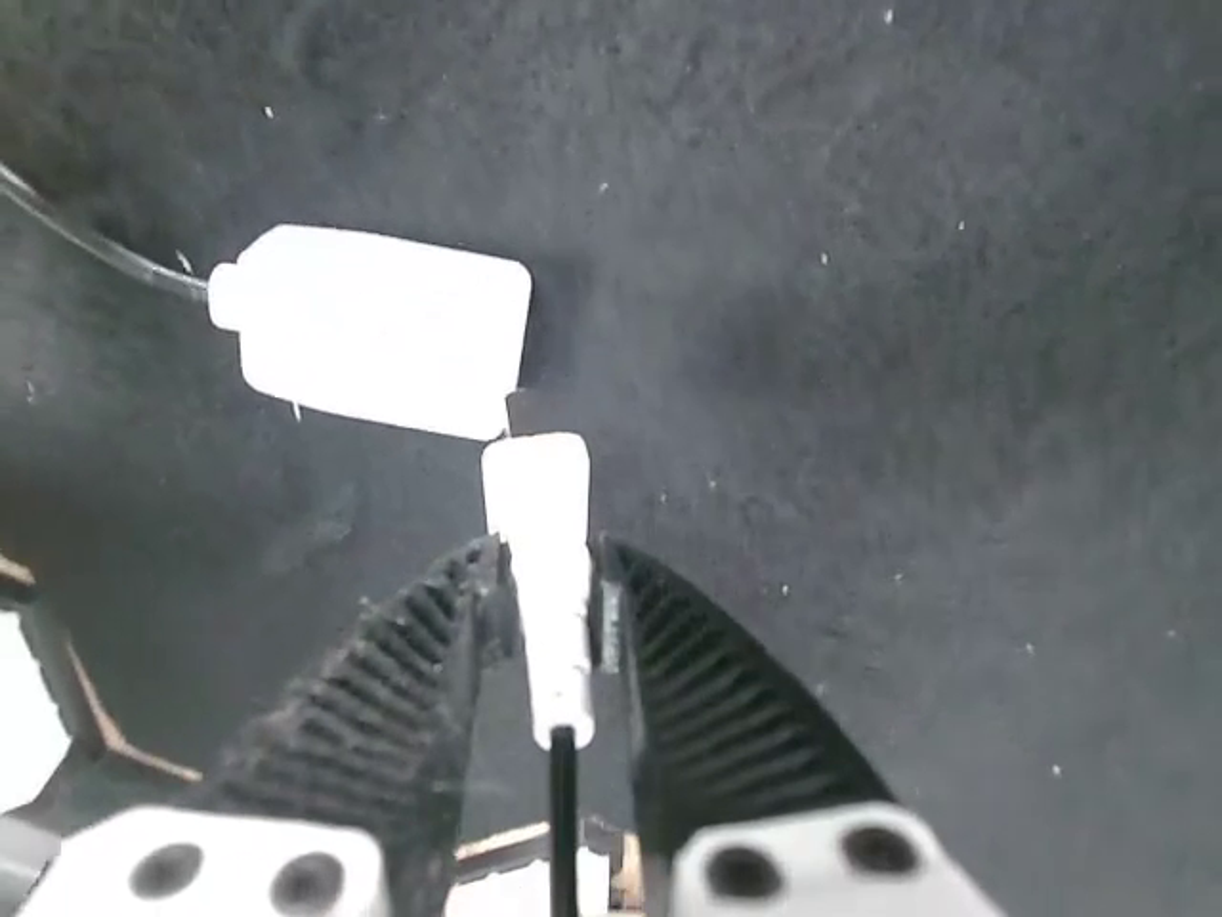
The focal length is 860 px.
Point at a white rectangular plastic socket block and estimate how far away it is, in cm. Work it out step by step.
Position in the image: (363, 325)
Edge pixels: (208, 296), (519, 355)
Apparent span = sqrt((519 - 208)^2 + (355 - 296)^2) = 317 px
Physical span ≈ 5.3 cm
Depth = focal length * physical span / apparent span = 860 * 5.3 / 317 = 14.4 cm
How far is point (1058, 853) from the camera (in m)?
0.246
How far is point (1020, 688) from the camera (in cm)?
21.3
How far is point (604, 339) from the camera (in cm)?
16.9
